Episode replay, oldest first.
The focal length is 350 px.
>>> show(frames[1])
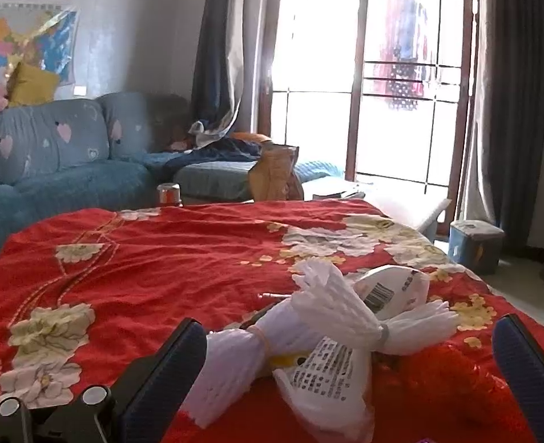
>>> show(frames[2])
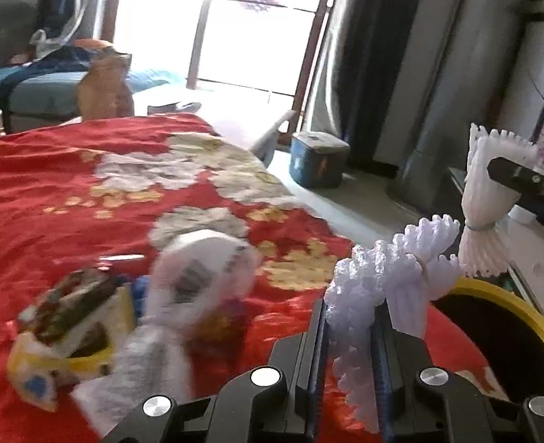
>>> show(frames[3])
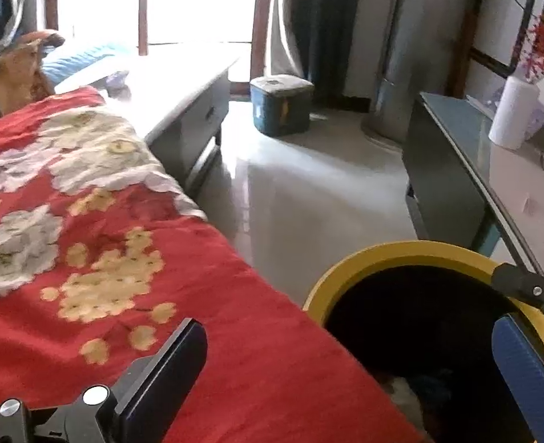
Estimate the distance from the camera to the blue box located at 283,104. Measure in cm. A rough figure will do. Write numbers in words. One hundred sixty-two centimetres
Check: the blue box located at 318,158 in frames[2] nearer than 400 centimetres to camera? Yes
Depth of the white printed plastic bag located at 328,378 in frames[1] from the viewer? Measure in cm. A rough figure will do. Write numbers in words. Twenty-three centimetres
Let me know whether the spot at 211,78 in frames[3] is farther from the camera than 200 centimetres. No
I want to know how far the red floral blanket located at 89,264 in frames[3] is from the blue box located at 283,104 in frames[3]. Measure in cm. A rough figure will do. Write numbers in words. One hundred fifty centimetres
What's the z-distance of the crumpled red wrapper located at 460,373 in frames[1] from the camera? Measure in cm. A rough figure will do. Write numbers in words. Twenty-three centimetres
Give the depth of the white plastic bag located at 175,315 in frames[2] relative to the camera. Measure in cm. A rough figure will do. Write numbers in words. Twenty centimetres
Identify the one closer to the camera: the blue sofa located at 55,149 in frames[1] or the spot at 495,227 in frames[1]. The spot at 495,227 in frames[1]
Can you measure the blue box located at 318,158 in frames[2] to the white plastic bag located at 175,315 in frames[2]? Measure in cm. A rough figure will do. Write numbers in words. One hundred sixty-seven centimetres
